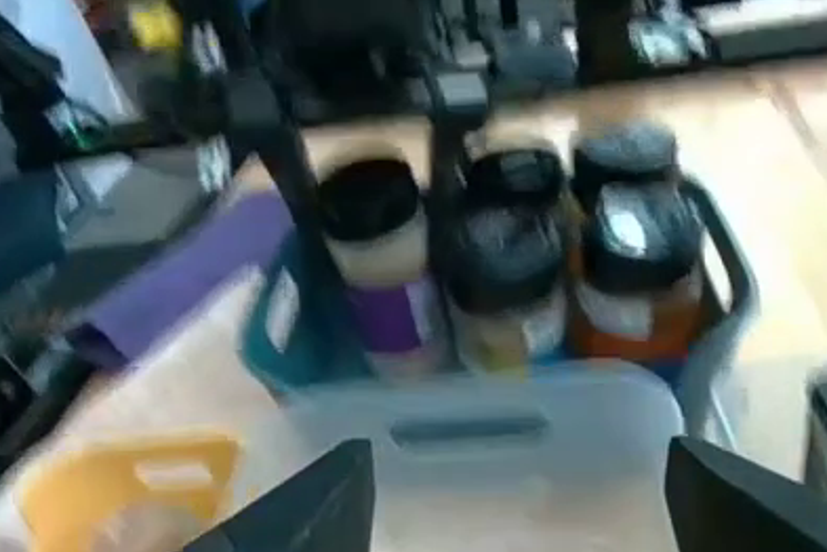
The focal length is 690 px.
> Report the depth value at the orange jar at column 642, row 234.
I'd say 9.6 in.
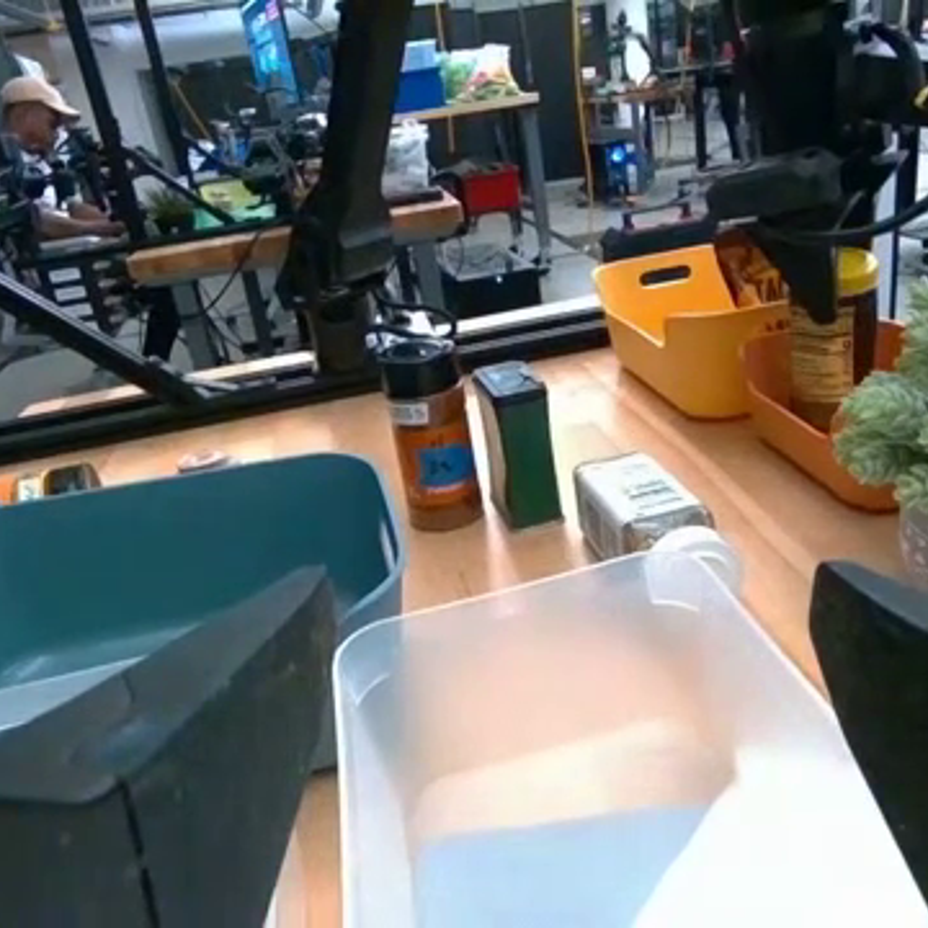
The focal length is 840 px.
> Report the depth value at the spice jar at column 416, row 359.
I'd say 17.9 in.
